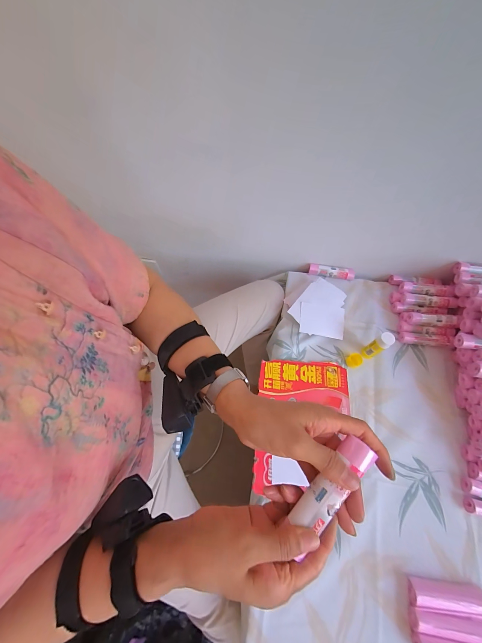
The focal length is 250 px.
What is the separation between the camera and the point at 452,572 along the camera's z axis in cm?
43.7

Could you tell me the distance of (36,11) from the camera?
0.234 metres

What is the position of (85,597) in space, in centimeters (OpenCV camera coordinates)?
(-14.4, 25.5, 23.1)

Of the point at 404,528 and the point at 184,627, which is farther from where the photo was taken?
the point at 184,627

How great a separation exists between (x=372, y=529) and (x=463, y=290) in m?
0.541

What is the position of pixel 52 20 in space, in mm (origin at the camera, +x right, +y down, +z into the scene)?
(-180, -287, 238)

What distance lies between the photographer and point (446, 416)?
53.8 centimetres

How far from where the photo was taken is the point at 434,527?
1.528 feet

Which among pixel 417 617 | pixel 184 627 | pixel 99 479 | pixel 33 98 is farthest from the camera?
pixel 184 627

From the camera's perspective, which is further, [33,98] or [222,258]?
[222,258]

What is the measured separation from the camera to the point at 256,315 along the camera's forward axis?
25.16 inches

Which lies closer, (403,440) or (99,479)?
(99,479)

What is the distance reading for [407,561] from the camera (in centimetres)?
44.6

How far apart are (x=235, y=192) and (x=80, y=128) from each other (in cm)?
26.6

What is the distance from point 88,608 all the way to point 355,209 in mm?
663

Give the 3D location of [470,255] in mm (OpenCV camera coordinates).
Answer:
(512, -148, 556)

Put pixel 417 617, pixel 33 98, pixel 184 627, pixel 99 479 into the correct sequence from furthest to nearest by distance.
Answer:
pixel 184 627, pixel 417 617, pixel 33 98, pixel 99 479

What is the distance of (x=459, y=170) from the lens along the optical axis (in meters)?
0.383

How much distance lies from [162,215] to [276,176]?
0.305 meters

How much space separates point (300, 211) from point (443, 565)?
709 mm

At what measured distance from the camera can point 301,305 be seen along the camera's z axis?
2.047ft

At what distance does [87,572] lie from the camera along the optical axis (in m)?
0.241

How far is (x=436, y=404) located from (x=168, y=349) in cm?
59.2
